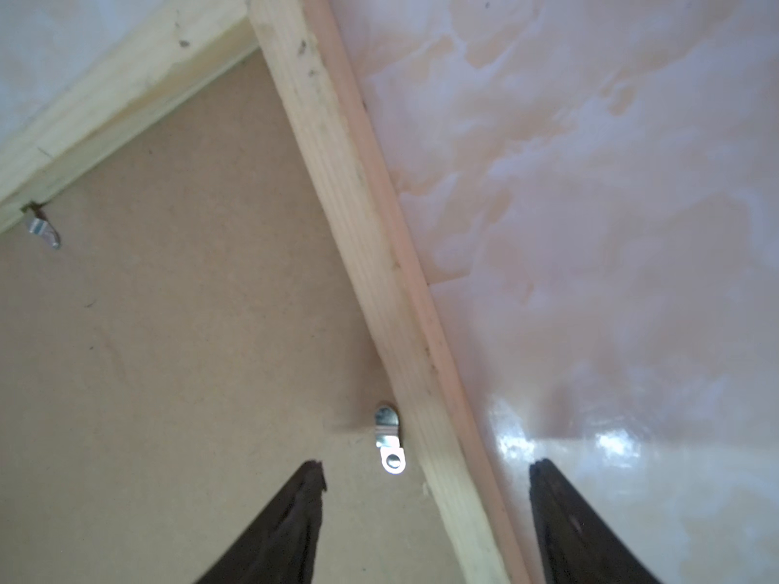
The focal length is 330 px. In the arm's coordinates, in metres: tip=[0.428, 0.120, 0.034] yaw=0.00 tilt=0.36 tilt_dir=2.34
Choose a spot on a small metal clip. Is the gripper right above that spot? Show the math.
Small metal clip: at (39, 226)
Spot straight below the gripper: (425, 464)
Error right in the image ~ -0.166 m
Error up in the image ~ 0.067 m
Image right, in the arm's axes = (cos(yaw), sin(yaw)) = (cos(0.00), sin(0.00)) = (1.000, 0.000)
Image up, in the arm's axes = (-sin(yaw), cos(yaw)) = (0.000, 1.000)
Move = error right * image right + error up * image up = -0.166 * (1.000, 0.000) + 0.067 * (0.000, 1.000) = (-0.166, 0.067) m
Target = tip + move = (0.428, 0.120) + (-0.166, 0.067) = (0.262, 0.187) m
Distance to move = sqrt((-0.166)**2 + 0.067**2) = 0.179 m
Lined up (within 0.02 m)? 0.179 >= 0.02, so no
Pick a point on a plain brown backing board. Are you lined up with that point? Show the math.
Plain brown backing board: at (169, 359)
Spot straight below the gripper: (425, 464)
Error right in the image ~ -0.110 m
Error up in the image ~ 0.017 m
Image right, in the arm's axes = (cos(yaw), sin(yaw)) = (cos(0.00), sin(0.00)) = (1.000, 0.000)
Image up, in the arm's axes = (-sin(yaw), cos(yaw)) = (0.000, 1.000)
Move = error right * image right + error up * image up = -0.110 * (1.000, 0.000) + 0.017 * (0.000, 1.000) = (-0.110, 0.017) m
Target = tip + move = (0.428, 0.120) + (-0.110, 0.017) = (0.318, 0.137) m
Distance to move = sqrt((-0.110)**2 + 0.017**2) = 0.111 m
Lined up (within 0.02 m)? 0.111 >= 0.02, so no
